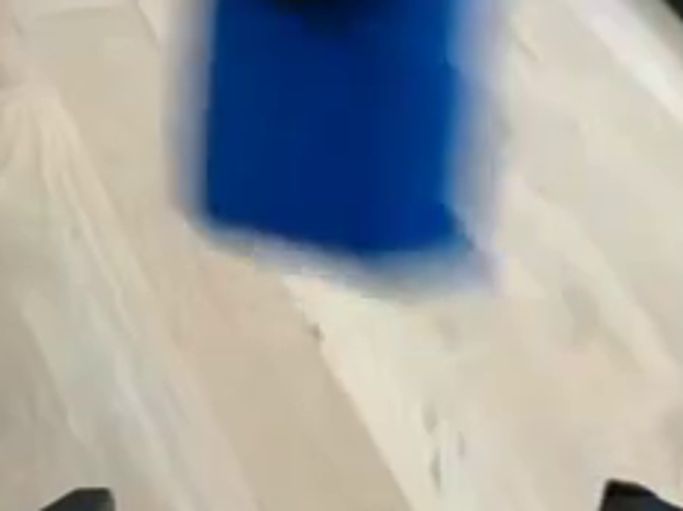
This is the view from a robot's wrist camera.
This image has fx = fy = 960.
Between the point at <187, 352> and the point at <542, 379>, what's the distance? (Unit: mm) Approximately 127mm.
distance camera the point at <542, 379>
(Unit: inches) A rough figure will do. Approximately 13in.
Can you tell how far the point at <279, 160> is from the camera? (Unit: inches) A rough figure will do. Approximately 4in.
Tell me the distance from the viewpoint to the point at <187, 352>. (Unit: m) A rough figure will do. Approximately 0.30m.
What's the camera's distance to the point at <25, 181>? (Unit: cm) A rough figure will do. Approximately 32cm.
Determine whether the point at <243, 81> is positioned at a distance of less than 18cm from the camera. Yep.
